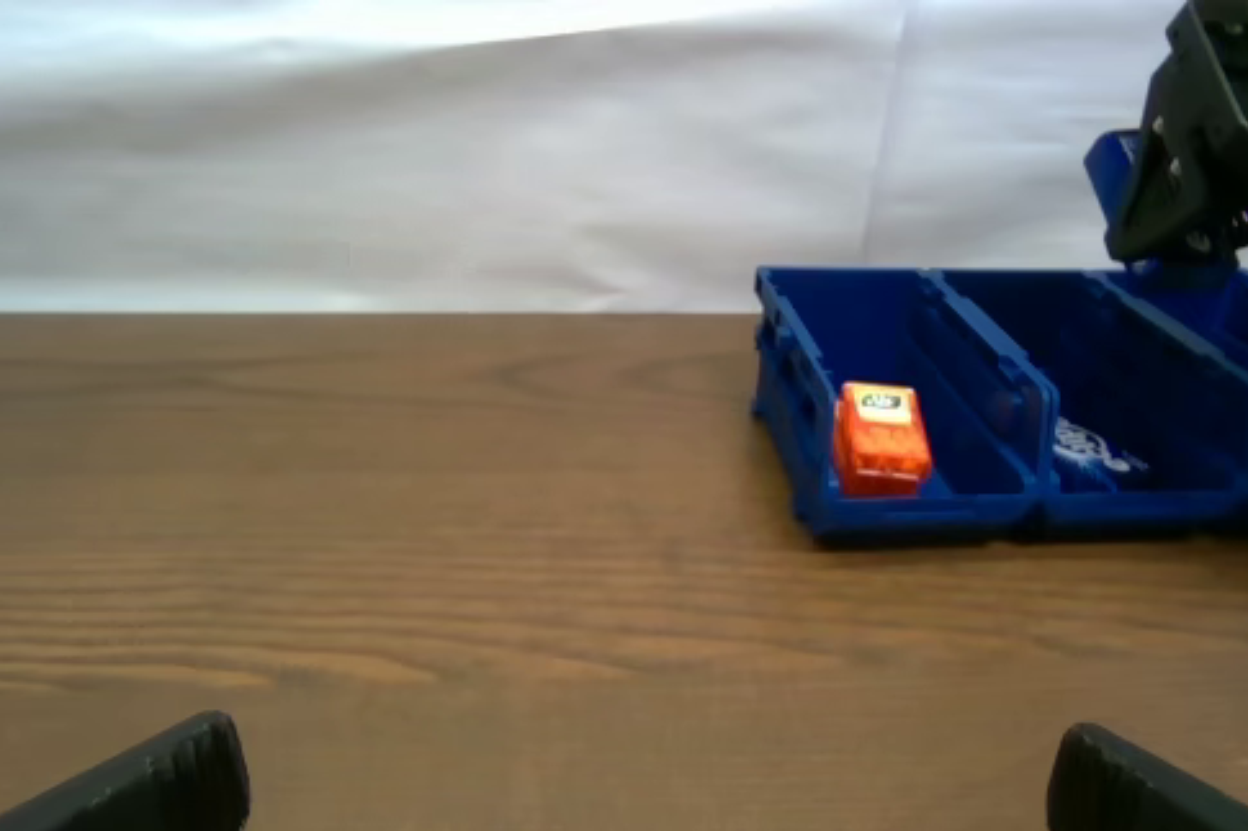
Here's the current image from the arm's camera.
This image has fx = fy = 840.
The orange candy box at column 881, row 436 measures 1.7 inches across.
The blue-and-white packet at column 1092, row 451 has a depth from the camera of 16.6 inches.
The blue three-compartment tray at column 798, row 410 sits 15.9 inches from the camera.
